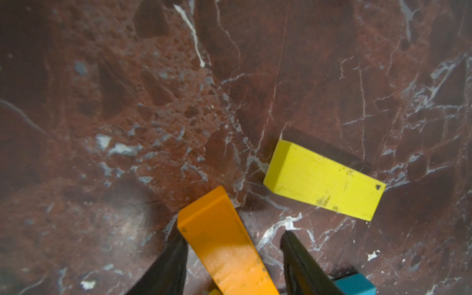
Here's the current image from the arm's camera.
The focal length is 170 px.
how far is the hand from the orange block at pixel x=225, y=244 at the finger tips Around 1.1 centimetres to the orange block at pixel x=225, y=244.
